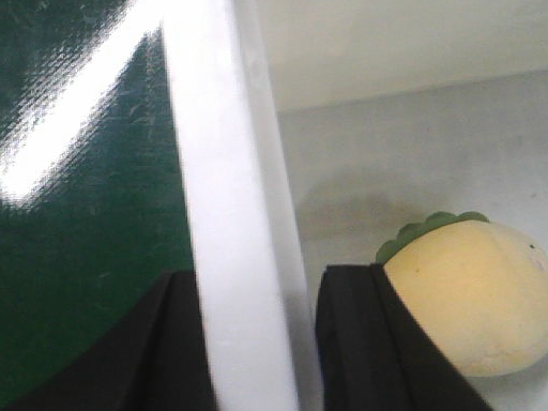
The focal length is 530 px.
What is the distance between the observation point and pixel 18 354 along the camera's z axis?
31.3cm

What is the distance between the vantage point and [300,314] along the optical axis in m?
0.094

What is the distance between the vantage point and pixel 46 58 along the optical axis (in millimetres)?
337

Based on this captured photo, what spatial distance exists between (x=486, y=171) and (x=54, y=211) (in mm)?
261

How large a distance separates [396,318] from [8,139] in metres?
0.308

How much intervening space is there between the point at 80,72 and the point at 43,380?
18.6 centimetres

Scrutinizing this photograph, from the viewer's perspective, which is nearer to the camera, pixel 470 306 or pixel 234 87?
pixel 234 87

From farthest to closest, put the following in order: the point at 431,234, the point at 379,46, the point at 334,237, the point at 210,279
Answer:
the point at 334,237 > the point at 431,234 > the point at 379,46 > the point at 210,279

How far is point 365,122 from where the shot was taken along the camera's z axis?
0.323 m

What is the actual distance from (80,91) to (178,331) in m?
0.282

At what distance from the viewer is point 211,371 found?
0.273 feet

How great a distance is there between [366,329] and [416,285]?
17.5 cm

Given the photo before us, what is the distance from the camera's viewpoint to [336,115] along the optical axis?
32.4 cm

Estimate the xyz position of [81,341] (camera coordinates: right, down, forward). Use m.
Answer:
(-0.111, 0.078, 0.313)

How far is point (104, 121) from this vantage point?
1.085ft

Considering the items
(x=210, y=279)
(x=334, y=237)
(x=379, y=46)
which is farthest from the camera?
(x=334, y=237)

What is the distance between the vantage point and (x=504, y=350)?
0.800ft

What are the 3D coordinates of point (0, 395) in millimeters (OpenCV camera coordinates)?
(-156, 108, 312)

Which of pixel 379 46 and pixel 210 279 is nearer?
pixel 210 279

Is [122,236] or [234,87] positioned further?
[122,236]

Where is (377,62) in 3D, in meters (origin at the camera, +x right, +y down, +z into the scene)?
(0.052, -0.072, 0.264)

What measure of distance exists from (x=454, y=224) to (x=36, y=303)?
23.8 centimetres

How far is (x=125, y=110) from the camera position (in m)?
0.332
